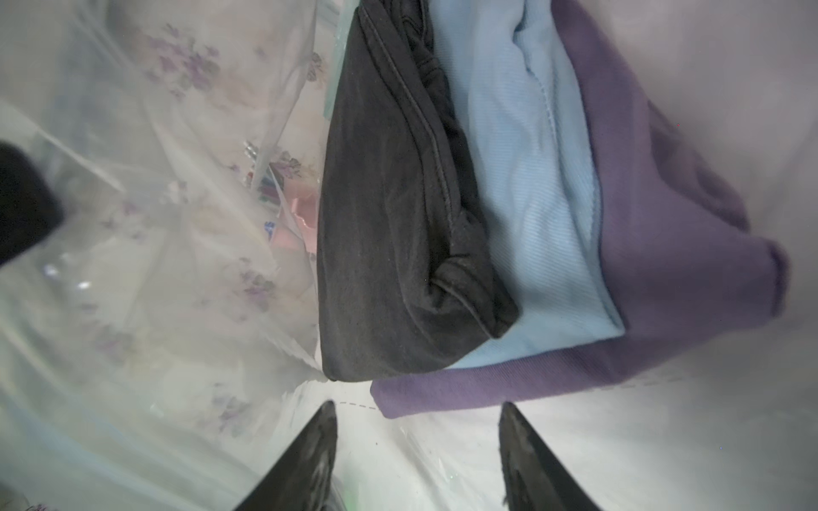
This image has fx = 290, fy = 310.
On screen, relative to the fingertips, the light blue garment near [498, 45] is higher.
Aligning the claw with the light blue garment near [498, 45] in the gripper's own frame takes 0.041 meters right and 0.110 meters up.
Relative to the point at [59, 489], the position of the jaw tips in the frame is higher.
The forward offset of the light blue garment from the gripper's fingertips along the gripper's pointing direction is 0.106 meters.
